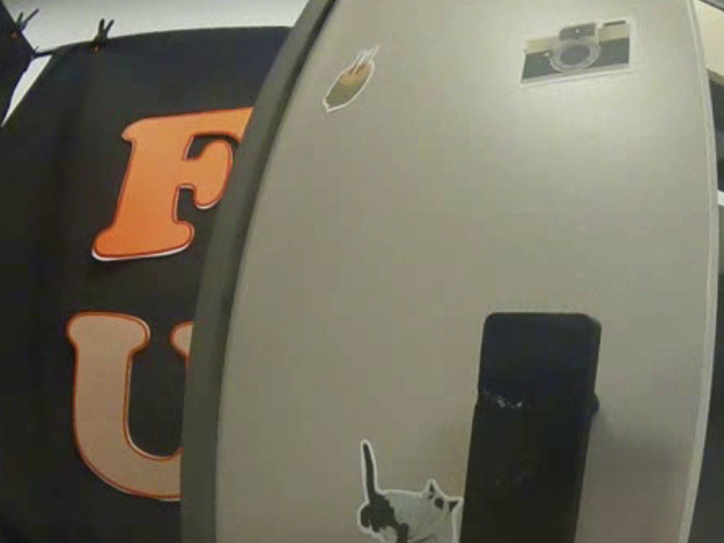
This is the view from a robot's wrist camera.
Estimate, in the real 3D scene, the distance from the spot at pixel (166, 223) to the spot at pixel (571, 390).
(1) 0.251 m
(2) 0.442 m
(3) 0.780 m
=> (3)
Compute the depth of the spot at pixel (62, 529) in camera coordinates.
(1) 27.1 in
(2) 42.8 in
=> (1)
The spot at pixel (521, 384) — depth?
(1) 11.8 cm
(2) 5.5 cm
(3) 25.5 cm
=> (1)
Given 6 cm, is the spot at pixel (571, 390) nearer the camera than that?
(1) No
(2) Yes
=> (1)
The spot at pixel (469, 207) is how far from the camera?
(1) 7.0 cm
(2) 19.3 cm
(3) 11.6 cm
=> (2)
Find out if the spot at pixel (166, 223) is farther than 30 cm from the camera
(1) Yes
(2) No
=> (1)
